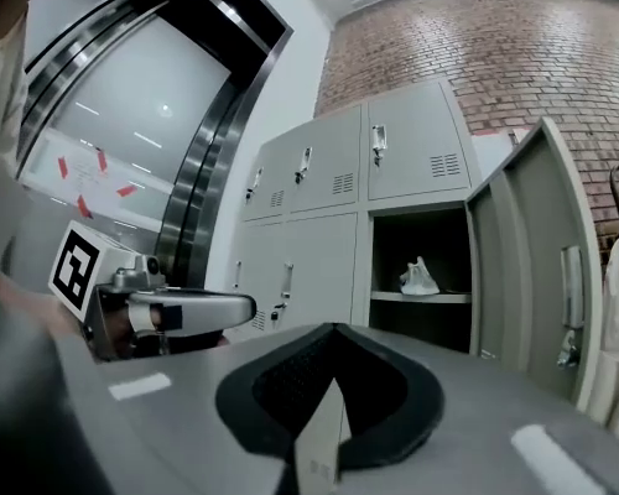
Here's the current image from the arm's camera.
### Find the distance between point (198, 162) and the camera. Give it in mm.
about 874mm

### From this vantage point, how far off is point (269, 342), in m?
about 0.087m

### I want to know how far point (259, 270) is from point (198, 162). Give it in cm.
about 67.8cm

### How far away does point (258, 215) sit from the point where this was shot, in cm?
about 76.6cm

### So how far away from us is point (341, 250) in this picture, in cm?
about 49.9cm

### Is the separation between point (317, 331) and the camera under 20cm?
yes

